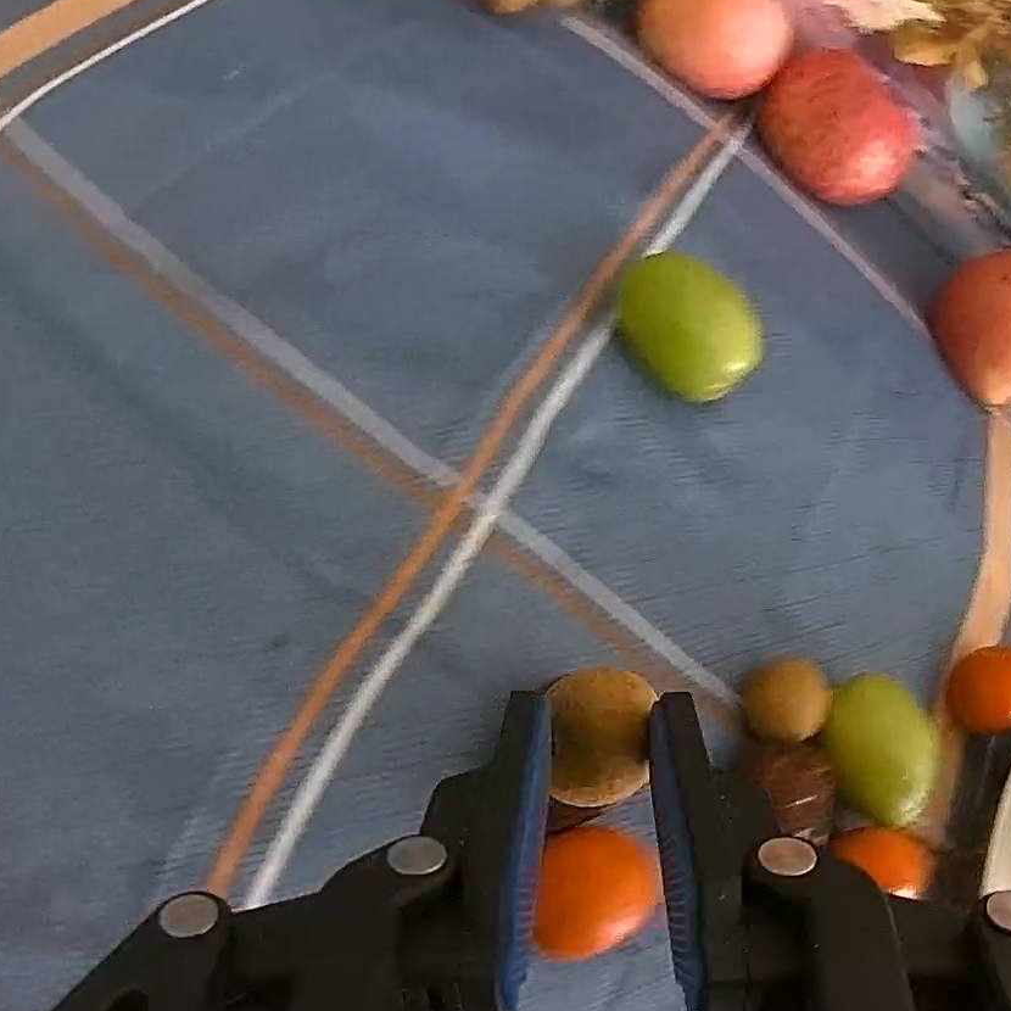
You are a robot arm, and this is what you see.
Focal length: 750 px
A gripper closing on the green fruit seen at 688,325 needs an opening of about 1.9 in.
The distance between the camera and the small round tan fruit seen at 783,699 comes out to 8.1 in.
